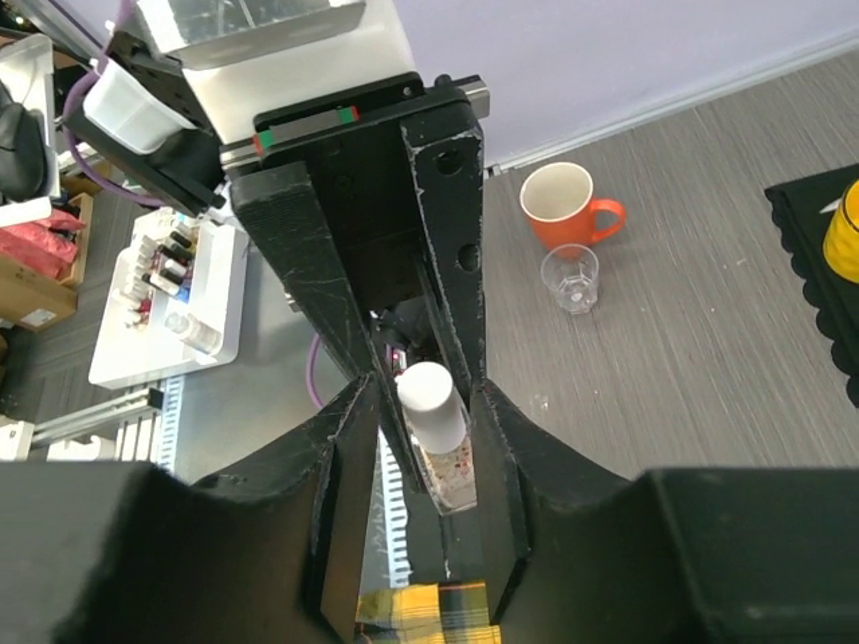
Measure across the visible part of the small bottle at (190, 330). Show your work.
Real size ≈ 8.3 cm
Endpoints: (168, 316), (219, 349)
Apparent size = sqrt((219 - 168)^2 + (349 - 316)^2) = 61 px
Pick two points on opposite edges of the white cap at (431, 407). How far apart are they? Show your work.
Real size ≈ 1.6 cm
Endpoints: (407, 418), (459, 396)
Apparent size = sqrt((459 - 407)^2 + (418 - 396)^2) = 56 px
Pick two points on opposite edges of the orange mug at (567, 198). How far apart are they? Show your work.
Real size ≈ 10.8 cm
Endpoints: (550, 165), (592, 245)
Apparent size = sqrt((592 - 550)^2 + (245 - 165)^2) = 90 px
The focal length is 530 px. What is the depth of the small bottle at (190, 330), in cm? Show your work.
Depth = focal length * real size / apparent size = 530 * 8.3 / 61 = 72.1 cm
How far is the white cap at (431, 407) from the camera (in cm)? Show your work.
Depth = focal length * real size / apparent size = 530 * 1.6 / 56 = 15.1 cm
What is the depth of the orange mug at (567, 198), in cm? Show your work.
Depth = focal length * real size / apparent size = 530 * 10.8 / 90 = 63.6 cm
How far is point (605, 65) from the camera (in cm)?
70.1
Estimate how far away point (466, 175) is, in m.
0.149
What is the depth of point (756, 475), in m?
0.034
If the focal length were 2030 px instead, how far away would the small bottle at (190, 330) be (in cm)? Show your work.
Depth = focal length * real size / apparent size = 2030 * 8.3 / 61 = 276.2 cm
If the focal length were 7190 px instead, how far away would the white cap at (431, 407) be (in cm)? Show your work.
Depth = focal length * real size / apparent size = 7190 * 1.6 / 56 = 205.4 cm
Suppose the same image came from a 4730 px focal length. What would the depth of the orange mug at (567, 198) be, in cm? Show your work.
Depth = focal length * real size / apparent size = 4730 * 10.8 / 90 = 567.6 cm
